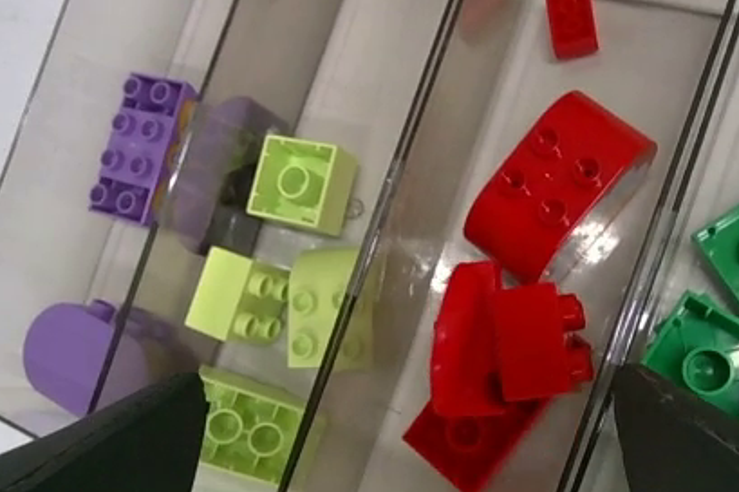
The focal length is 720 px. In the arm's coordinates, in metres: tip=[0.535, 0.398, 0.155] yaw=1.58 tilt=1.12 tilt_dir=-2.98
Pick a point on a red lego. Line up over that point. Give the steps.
Red lego: at (580, 149)
Spot straight below the gripper: (484, 402)
Offset right in the picture: about 0.032 m
Offset up in the picture: about 0.076 m
Picture right, in the arm's axes = (cos(yaw), sin(yaw)) = (cos(1.58), sin(1.58)) = (-0.009, 1.000)
Picture up, in the arm's axes = (-sin(yaw), cos(yaw)) = (-1.000, -0.009)
Move = offset right * picture right + offset up * picture up = 0.032 * (-0.009, 1.000) + 0.076 * (-1.000, -0.009) = (-0.076, 0.031) m
New position = tip + move = (0.535, 0.398) + (-0.076, 0.031) = (0.459, 0.429) m
Length of the move = sqrt((-0.076)^2 + 0.031^2) = 0.082 m
Lined up before the move (within 0.02 m)? 0.082 >= 0.02, so no
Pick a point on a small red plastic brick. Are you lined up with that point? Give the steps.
Small red plastic brick: at (568, 4)
Spot straight below the gripper: (484, 402)
Offset right in the picture: about 0.028 m
Offset up in the picture: about 0.142 m
Picture right, in the arm's axes = (cos(yaw), sin(yaw)) = (cos(1.58), sin(1.58)) = (-0.009, 1.000)
Picture up, in the arm's axes = (-sin(yaw), cos(yaw)) = (-1.000, -0.009)
Move = offset right * picture right + offset up * picture up = 0.028 * (-0.009, 1.000) + 0.142 * (-1.000, -0.009) = (-0.142, 0.027) m
New position = tip + move = (0.535, 0.398) + (-0.142, 0.027) = (0.393, 0.425) m
Length of the move = sqrt((-0.142)^2 + 0.027^2) = 0.145 m
Lined up (within 0.02 m)? 0.145 >= 0.02, so no
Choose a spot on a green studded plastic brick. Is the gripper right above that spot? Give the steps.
Green studded plastic brick: at (304, 181)
Spot straight below the gripper: (484, 402)
Offset right in the picture: about -0.073 m
Offset up in the picture: about 0.086 m
Picture right, in the arm's axes = (cos(yaw), sin(yaw)) = (cos(1.58), sin(1.58)) = (-0.009, 1.000)
Picture up, in the arm's axes = (-sin(yaw), cos(yaw)) = (-1.000, -0.009)
Move = offset right * picture right + offset up * picture up = -0.073 * (-0.009, 1.000) + 0.086 * (-1.000, -0.009) = (-0.085, -0.074) m
New position = tip + move = (0.535, 0.398) + (-0.085, -0.074) = (0.450, 0.324) m
Length of the move = sqrt((-0.085)^2 + (-0.074)^2) = 0.113 m
Lined up (within 0.02 m)? 0.113 >= 0.02, so no
